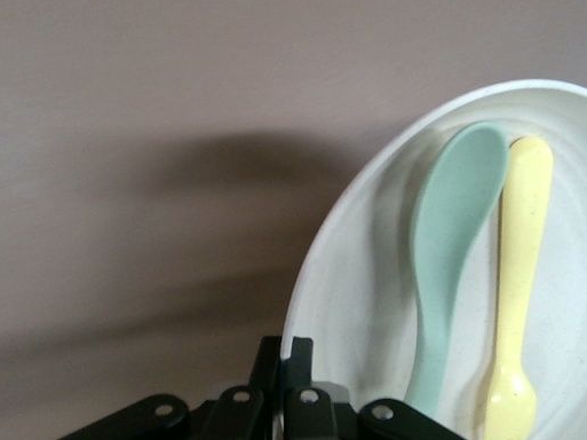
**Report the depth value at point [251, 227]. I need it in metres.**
0.245 metres

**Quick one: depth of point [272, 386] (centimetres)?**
13.2 centimetres

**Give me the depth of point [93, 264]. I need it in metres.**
0.219 metres

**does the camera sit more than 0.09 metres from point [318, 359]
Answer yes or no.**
yes

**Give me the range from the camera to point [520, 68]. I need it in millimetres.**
302 millimetres

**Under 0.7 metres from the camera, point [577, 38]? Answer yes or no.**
yes

